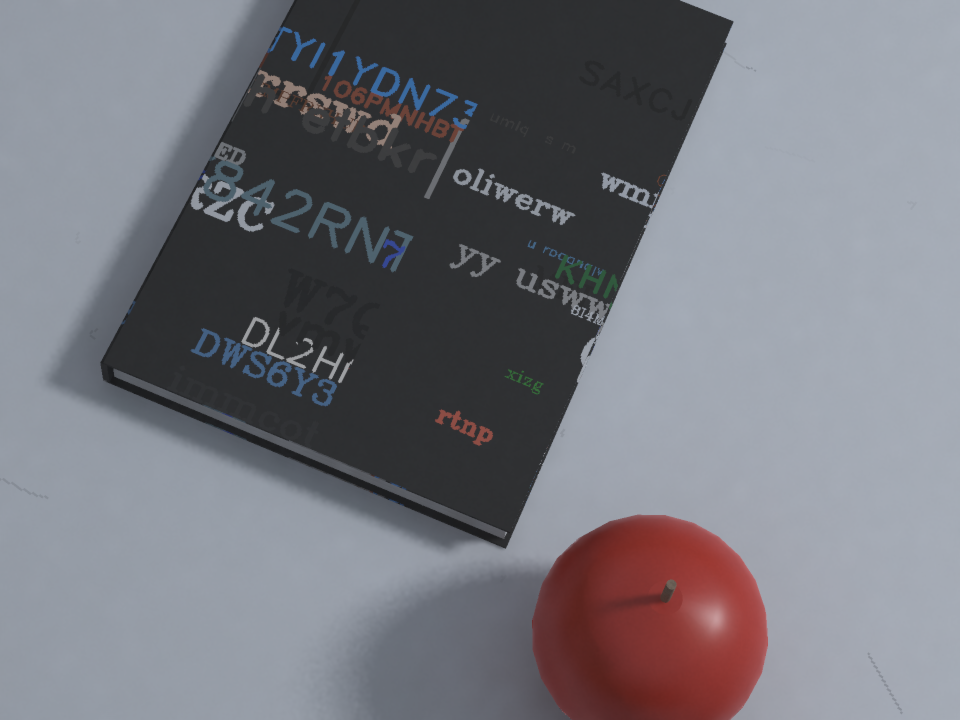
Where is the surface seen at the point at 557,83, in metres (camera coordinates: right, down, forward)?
(0.022, -0.080, 0.695)

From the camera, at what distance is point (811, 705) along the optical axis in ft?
2.092

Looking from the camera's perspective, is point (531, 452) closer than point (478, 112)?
Yes

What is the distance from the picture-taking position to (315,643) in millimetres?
634

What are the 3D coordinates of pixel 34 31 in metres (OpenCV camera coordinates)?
(-0.130, -0.096, 0.704)

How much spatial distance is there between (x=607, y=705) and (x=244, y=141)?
197 millimetres

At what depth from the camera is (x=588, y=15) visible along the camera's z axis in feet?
2.313

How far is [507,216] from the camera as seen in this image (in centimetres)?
67.6

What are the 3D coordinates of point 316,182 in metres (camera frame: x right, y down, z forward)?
(-0.046, -0.050, 0.676)

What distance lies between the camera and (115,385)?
660 mm

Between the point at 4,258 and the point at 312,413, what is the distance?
3.99 inches

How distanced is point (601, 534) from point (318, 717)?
90 mm

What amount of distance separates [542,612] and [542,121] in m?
0.157

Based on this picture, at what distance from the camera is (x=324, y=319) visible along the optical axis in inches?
25.92

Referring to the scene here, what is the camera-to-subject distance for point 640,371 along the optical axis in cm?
67.4

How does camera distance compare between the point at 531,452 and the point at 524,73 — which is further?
the point at 524,73

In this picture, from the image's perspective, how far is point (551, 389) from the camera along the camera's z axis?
0.655 m

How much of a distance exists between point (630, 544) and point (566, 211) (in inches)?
4.70

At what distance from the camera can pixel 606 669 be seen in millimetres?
587

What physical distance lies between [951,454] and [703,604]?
4.58 inches
